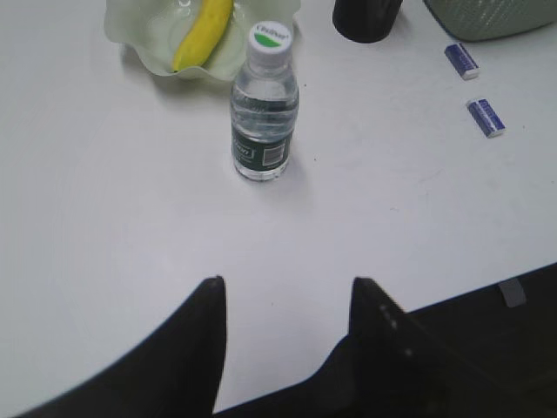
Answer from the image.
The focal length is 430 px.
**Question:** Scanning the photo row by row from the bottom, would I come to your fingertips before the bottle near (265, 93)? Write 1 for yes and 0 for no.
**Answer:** 1.

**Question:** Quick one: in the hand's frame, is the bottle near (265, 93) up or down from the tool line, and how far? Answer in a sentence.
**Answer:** The gripper's vertical error to the bottle near (265, 93), expressed in its own frame, is 1.2 inches up.

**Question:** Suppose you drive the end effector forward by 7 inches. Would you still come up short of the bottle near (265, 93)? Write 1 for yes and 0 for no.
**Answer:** 1

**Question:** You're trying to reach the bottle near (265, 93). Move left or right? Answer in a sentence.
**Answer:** Relative to my fingers, the bottle near (265, 93) is on my left.

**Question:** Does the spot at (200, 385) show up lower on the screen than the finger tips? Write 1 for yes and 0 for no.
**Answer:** 1.

